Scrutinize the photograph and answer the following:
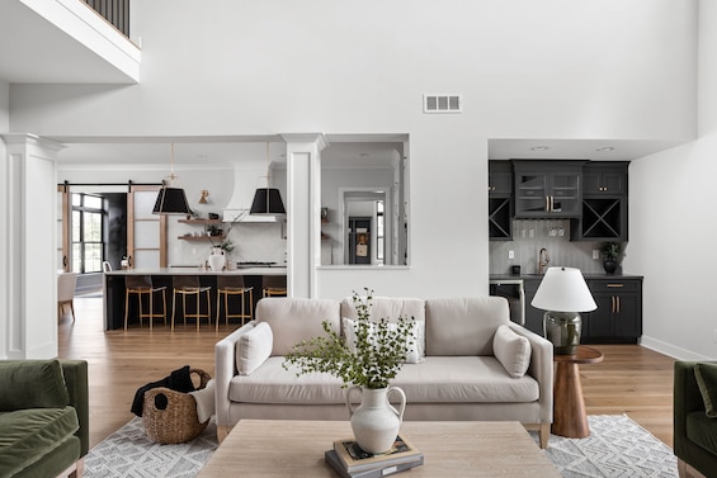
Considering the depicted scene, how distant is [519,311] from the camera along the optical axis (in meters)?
5.80

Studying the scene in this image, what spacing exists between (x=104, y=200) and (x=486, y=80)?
9992mm

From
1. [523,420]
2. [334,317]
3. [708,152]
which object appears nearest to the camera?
[523,420]

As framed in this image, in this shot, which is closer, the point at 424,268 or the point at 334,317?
the point at 334,317

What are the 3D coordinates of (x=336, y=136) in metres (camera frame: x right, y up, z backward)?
(-0.21, 1.01, -4.88)

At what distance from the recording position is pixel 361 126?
480 cm

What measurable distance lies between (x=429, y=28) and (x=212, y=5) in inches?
83.0

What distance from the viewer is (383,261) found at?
960 cm

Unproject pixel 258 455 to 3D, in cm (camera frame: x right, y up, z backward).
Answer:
(-40, -86, -195)

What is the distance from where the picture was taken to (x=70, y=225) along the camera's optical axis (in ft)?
33.5

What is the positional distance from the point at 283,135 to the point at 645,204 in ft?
14.1

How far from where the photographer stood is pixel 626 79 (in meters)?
4.74

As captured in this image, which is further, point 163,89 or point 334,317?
point 163,89

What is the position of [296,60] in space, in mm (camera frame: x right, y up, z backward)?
(-598, 1726, -4829)

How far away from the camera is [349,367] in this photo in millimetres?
1847

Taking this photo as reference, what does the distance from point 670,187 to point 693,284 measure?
110cm

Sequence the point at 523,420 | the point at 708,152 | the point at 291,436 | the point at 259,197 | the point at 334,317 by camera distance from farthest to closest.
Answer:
the point at 259,197, the point at 708,152, the point at 334,317, the point at 523,420, the point at 291,436

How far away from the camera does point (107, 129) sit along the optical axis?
4.85 metres

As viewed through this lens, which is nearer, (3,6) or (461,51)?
(3,6)

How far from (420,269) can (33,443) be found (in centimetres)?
340

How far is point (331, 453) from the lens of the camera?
1.87 m

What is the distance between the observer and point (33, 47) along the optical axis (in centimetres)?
401

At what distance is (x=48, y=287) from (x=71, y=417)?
3369 mm
